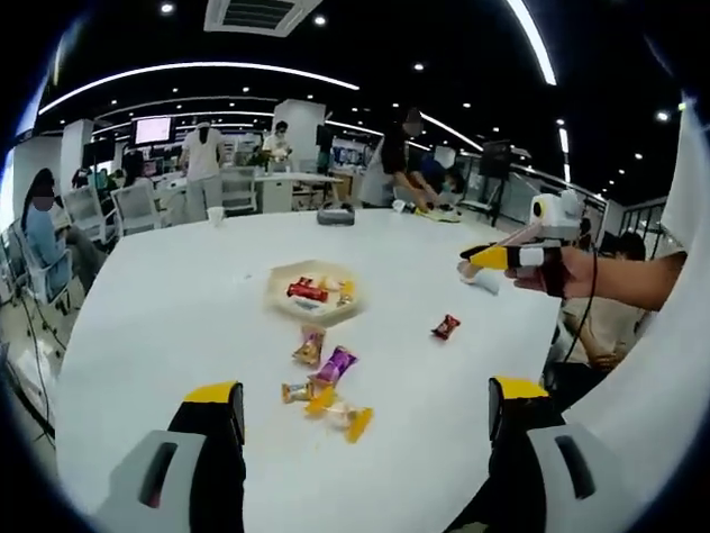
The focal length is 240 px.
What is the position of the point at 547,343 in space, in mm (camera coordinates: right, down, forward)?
(463, 183, 411)

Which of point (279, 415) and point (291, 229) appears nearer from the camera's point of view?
point (279, 415)

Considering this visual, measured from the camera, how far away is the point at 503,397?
7.8 centimetres

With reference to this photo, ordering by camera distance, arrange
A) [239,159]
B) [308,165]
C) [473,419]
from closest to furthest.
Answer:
[473,419]
[308,165]
[239,159]

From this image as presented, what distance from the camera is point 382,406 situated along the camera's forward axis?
10.87 inches

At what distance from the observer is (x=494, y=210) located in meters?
1.886

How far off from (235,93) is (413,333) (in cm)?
598.7

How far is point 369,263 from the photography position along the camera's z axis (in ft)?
2.274

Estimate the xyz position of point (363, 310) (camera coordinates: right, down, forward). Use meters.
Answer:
(0.017, 0.090, 0.476)

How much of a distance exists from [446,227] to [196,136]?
2.314 metres

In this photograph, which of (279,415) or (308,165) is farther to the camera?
(308,165)

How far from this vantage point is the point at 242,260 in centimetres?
60.2

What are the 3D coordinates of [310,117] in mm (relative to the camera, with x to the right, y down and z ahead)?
(-1095, -3608, 4898)

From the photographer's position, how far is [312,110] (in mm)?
4846

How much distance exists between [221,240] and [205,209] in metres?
1.699

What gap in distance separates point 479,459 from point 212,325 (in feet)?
1.518

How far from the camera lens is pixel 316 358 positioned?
1.079ft

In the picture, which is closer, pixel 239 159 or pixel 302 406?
pixel 302 406

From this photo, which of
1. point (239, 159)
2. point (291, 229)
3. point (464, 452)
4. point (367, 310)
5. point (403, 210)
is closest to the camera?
point (464, 452)

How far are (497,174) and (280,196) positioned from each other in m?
2.383

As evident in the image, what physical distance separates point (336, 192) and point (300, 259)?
3402mm

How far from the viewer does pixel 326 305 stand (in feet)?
1.525

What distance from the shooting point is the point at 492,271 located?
2.562 ft
